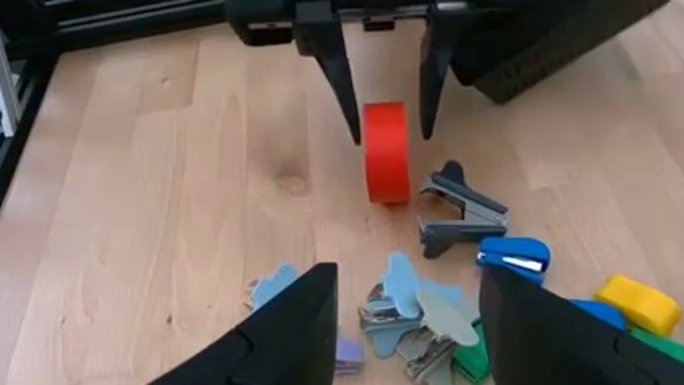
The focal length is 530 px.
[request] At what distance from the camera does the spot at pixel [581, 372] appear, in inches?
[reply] 2.6 inches
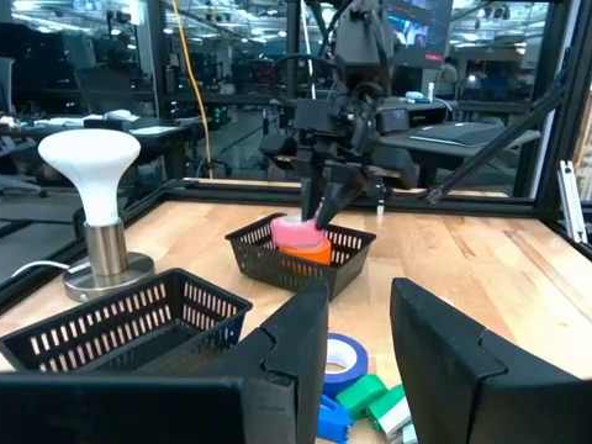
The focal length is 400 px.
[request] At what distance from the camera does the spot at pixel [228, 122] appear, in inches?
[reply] 140.6 inches
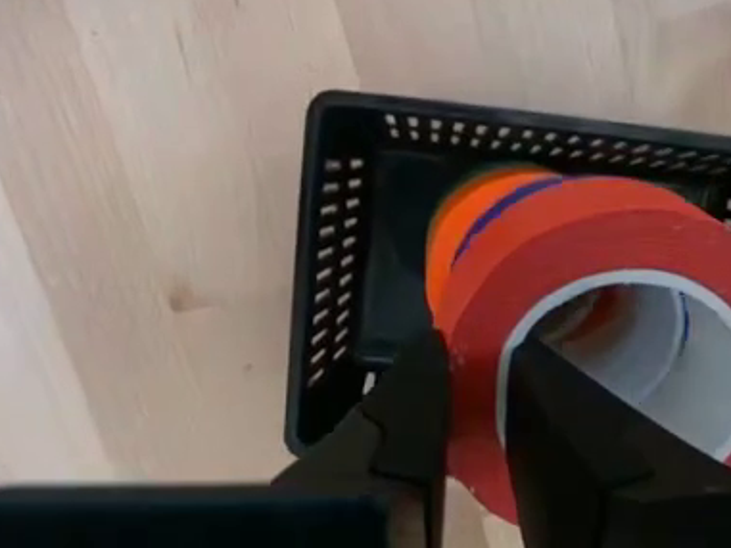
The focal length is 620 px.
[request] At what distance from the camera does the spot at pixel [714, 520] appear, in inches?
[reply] 1.6 inches
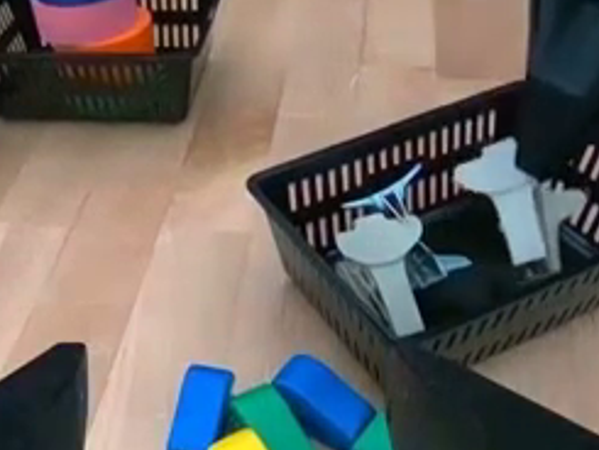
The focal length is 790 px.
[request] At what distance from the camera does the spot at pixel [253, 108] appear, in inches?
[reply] 19.7 inches
